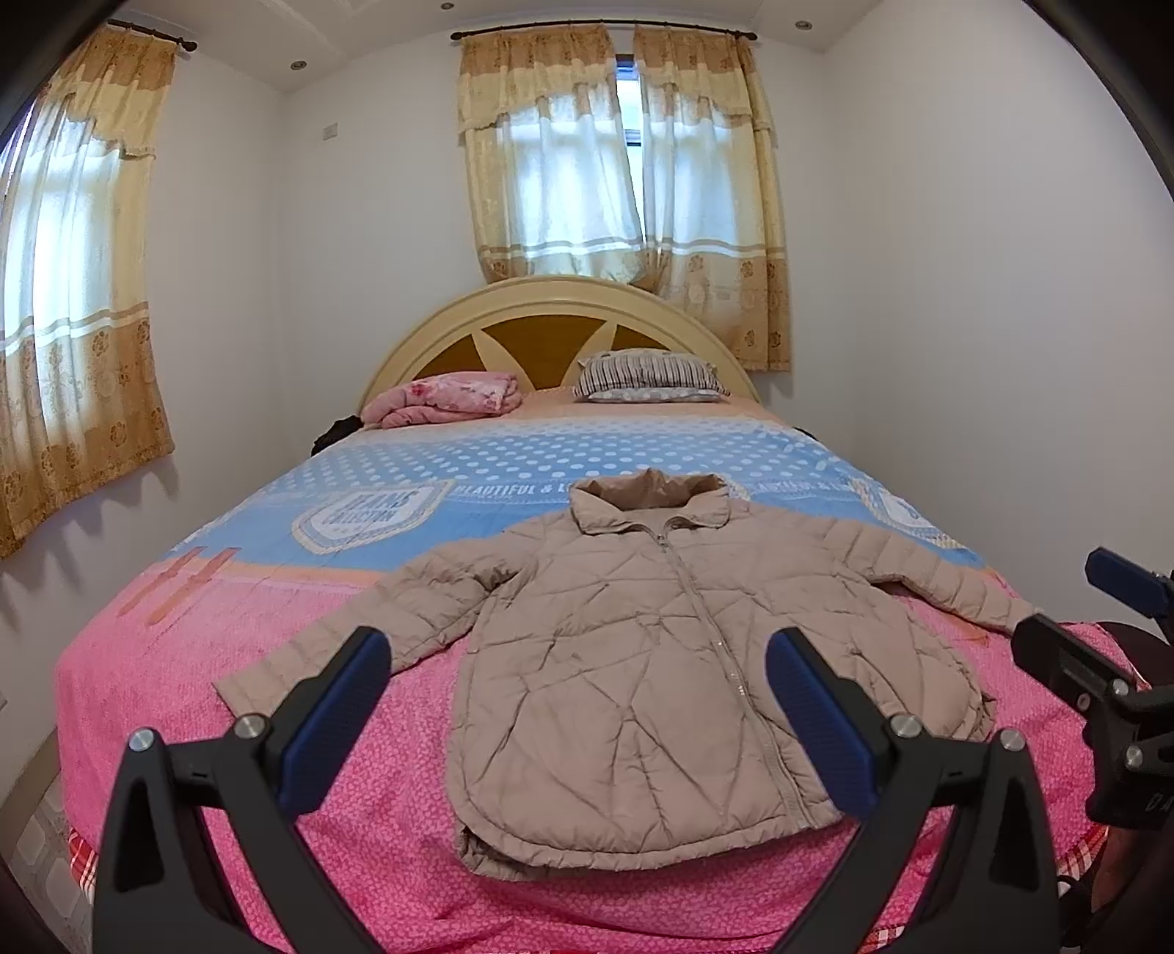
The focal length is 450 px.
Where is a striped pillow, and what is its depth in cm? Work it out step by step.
Location: (649, 374)
Opposite edges: (580, 375), (715, 370)
Size in the image = sqrt((715 - 580)^2 + (375 - 370)^2) = 135 px
Physical size: about 53.5 cm
Distance = focal length * physical size / size in the image = 450 * 53.5 / 135 = 178.3 cm
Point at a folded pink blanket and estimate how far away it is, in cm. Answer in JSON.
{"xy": [447, 396], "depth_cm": 149.3}
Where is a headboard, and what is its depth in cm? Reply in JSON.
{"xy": [557, 322], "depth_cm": 186.3}
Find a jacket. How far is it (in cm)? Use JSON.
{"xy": [661, 660], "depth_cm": 37.9}
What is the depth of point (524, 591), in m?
0.51
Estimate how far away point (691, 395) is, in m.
1.64
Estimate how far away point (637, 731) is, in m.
0.31
